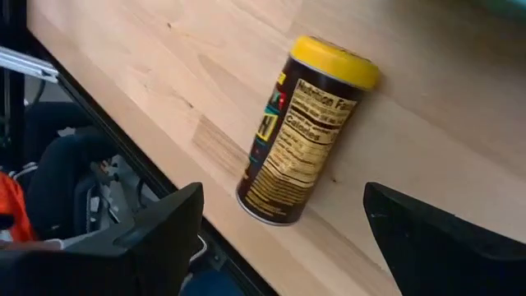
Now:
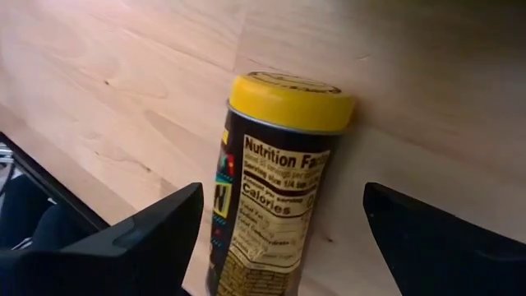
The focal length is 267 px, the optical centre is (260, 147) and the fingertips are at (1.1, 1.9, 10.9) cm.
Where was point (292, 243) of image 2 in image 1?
[314, 165]
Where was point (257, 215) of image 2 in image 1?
[293, 140]
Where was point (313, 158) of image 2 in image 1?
[345, 103]
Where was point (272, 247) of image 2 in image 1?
[299, 164]
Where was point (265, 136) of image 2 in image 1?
[315, 80]
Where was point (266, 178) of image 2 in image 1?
[308, 112]
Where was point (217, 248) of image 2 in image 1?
[253, 163]
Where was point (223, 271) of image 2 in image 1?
[255, 181]
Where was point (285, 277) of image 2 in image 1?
[301, 190]
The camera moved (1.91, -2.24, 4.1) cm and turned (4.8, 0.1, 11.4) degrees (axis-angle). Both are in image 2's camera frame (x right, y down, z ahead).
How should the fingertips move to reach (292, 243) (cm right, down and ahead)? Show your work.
In image 1: (314, 165)
Lens distortion: small
Without the rotation = (314, 165) rotated by (-4.8, -0.1, -11.4) degrees = (319, 176)
Shift in y = 176 - 243 = -67 px
Pixels from centre = 176 - 147 = 29 px
Depth = (focal length * move down - pixels from centre * move ahead) / shift = (267 * (-2.24) - 29 * 4.1) / (-67) = (-598.08 - 118.9) / (-67) = -716.98 / (-67) = 10.7 cm
Right of the camera = (x - centre x) * depth / focal length = (292 - 260) * 10.7 / 267 = 1.3 cm
Down from the camera = (y - centre y) * depth / focal length = (243 - 147) * 10.7 / 267 = 3.8 cm
Offset = (right, down, depth) - fingertips = (1.3, 3.8, 10.7) - (1.1, 1.9, 10.9) = (0.2, 1.9, -0.2) cm
Between the fingers? no
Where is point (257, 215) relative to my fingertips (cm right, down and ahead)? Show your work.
In image 1: (293, 140)
Lens distortion: small
Without the rotation = (293, 140) rotated by (-4.8, -0.1, -11.4) degrees = (293, 156)
Shift in y = 156 - 215 = -59 px
Pixels from centre = 156 - 147 = 9 px
Depth = (focal length * move down - pixels from centre * move ahead) / shift = (267 * (-2.24) - 9 * 4.1) / (-59) = (-598.08 - 36.9) / (-59) = -634.98 / (-59) = 10.8 cm
Right of the camera = (x - centre x) * depth / focal length = (257 - 260) * 10.8 / 267 = -0.1 cm
Down from the camera = (y - centre y) * depth / focal length = (215 - 147) * 10.8 / 267 = 2.8 cm
Offset = (right, down, depth) - fingertips = (-0.1, 2.8, 10.8) - (1.1, 1.9, 10.9) = (-1.2, 0.9, -0.1) cm
Between the fingers? yes
